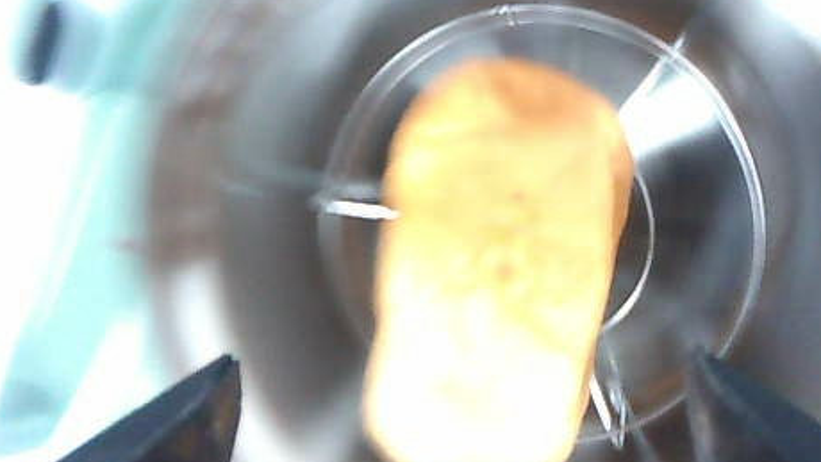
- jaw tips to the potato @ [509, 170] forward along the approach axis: 4.8 cm
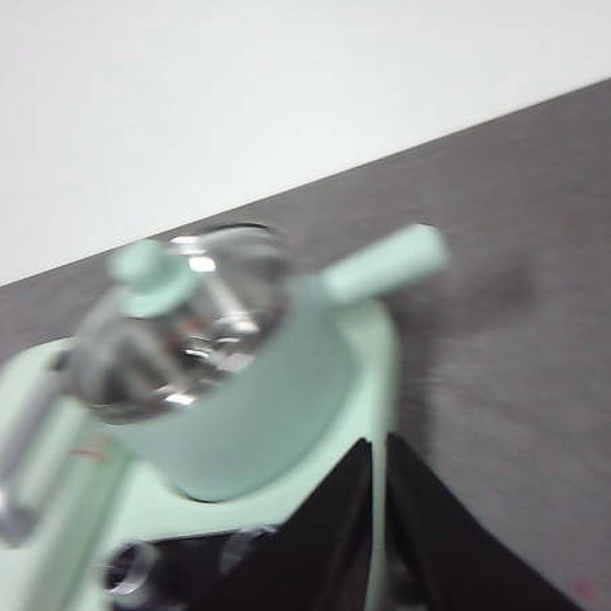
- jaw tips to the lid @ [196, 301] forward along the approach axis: 23.4 cm
